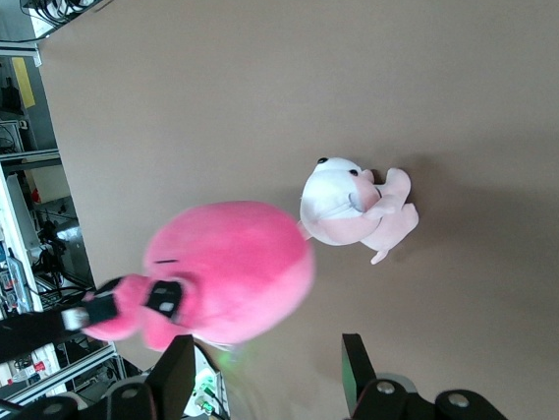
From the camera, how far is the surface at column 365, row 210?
I'd say 45.1 cm.
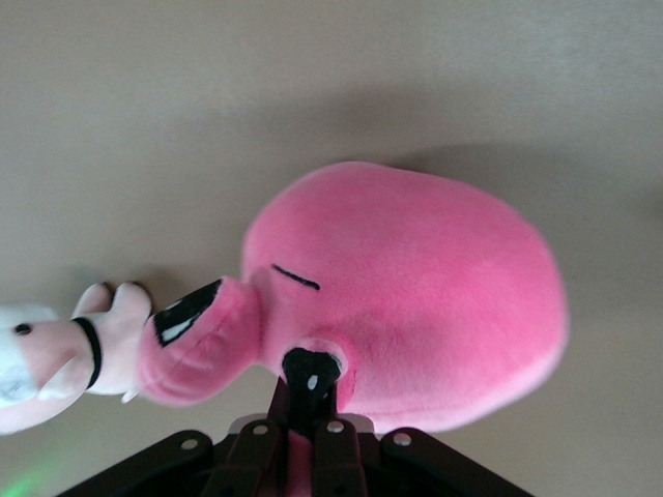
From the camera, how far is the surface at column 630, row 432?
I'd say 34.5 cm.
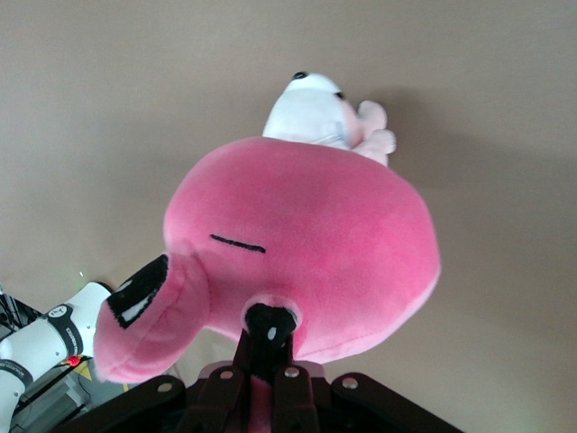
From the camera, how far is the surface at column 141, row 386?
I'd say 11.1 cm.
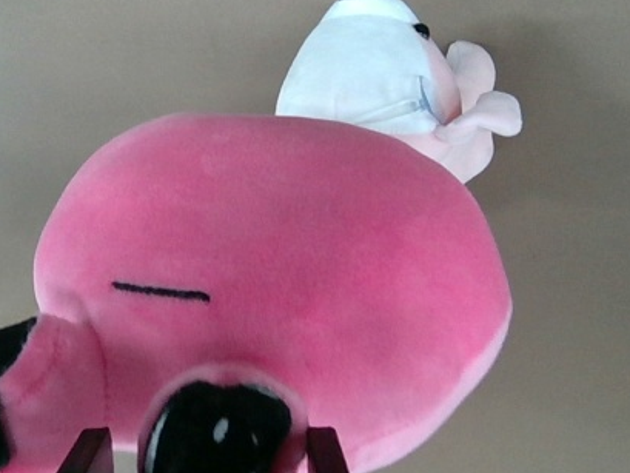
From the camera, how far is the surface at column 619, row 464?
I'd say 49.9 cm.
